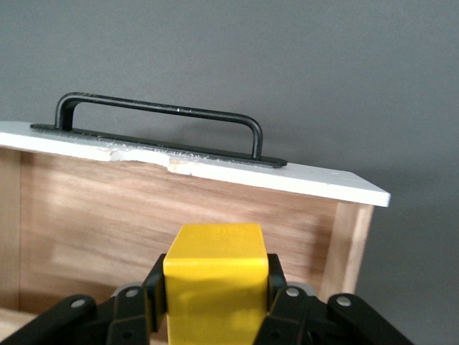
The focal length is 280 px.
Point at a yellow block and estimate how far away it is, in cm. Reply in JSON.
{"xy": [216, 262], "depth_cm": 12.8}
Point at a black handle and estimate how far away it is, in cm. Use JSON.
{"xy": [67, 103], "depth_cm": 21.5}
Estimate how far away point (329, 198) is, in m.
0.175
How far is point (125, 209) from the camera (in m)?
0.261
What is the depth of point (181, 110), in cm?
20.7
